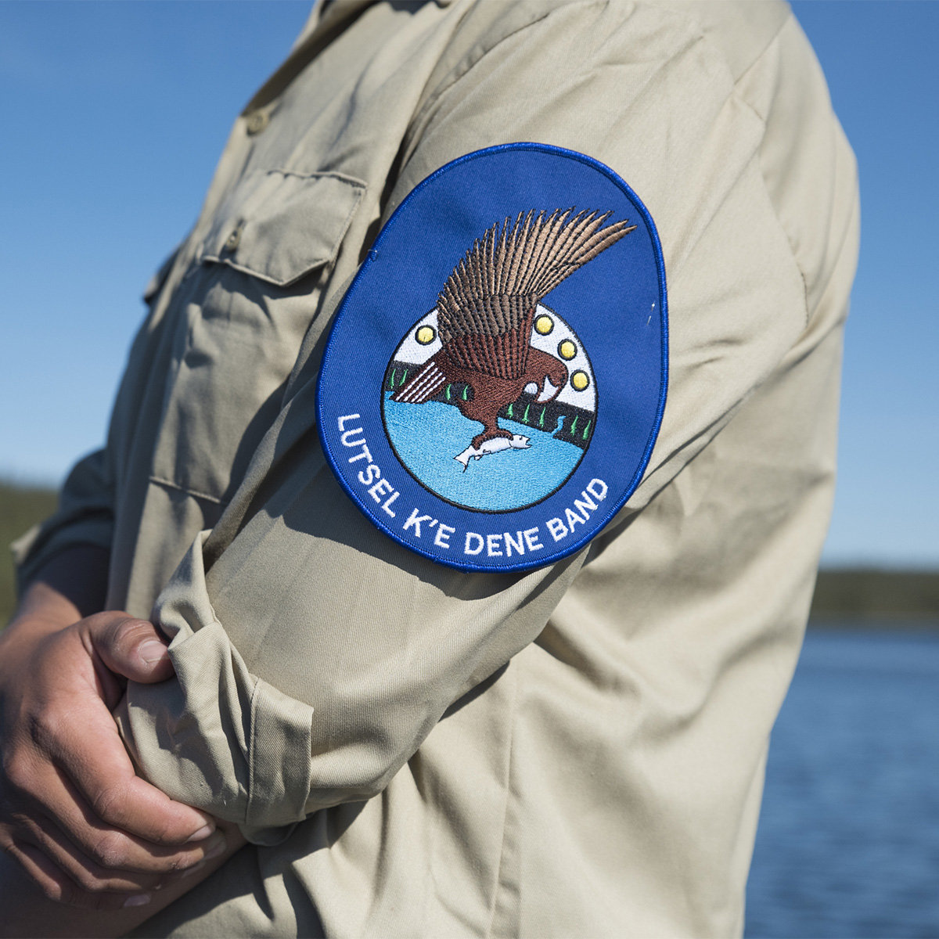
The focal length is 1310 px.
the shirt pocket at x=246, y=322 measured length - 14.6 centimeters
the rolled shirt cuff at x=217, y=720 to the oval embroidered patch at x=501, y=361 straight line - 17.2 centimeters
width of the oval embroidered patch in scene - 12.9 centimeters
